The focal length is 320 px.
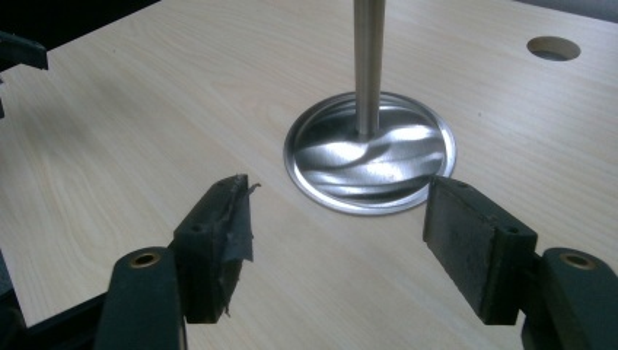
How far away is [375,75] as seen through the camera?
0.739ft

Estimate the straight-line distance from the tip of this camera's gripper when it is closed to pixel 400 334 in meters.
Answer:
0.125

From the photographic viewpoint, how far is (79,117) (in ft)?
1.196

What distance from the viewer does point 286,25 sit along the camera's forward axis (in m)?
0.429

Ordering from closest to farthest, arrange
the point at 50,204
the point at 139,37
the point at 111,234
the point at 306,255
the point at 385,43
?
the point at 306,255 → the point at 111,234 → the point at 50,204 → the point at 385,43 → the point at 139,37

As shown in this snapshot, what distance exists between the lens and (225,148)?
0.994ft

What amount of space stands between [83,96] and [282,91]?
253mm

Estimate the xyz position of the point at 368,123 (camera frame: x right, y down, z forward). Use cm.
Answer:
(4.9, -4.2, 26.0)

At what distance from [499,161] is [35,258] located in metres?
0.382

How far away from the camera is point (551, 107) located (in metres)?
0.283

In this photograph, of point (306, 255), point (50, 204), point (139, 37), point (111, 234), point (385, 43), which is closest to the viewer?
point (306, 255)

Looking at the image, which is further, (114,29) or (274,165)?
(114,29)

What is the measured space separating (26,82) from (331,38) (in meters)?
0.414

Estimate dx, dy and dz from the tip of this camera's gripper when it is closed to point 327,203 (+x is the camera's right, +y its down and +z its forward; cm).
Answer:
(0.6, 1.6, 13.5)

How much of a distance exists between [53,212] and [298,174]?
0.730 ft

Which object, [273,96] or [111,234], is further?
[273,96]

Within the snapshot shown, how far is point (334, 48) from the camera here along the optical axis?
38.1 cm

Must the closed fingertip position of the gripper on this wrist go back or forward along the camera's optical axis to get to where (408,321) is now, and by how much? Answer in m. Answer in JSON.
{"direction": "forward", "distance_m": 0.079}

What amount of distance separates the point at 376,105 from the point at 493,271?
19.4 centimetres

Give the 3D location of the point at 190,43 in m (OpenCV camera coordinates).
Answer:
(-0.163, -0.182, 0.436)

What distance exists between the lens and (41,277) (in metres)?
0.242

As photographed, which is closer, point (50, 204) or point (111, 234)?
point (111, 234)

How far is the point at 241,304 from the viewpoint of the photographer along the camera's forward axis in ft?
0.691

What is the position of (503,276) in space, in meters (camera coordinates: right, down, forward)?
(0.043, 0.022, 0.069)

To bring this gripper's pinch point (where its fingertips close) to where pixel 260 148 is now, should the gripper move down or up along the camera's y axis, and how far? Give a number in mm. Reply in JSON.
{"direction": "up", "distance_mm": 31}

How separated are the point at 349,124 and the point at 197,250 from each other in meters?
0.233

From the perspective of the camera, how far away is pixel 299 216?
9.70 inches
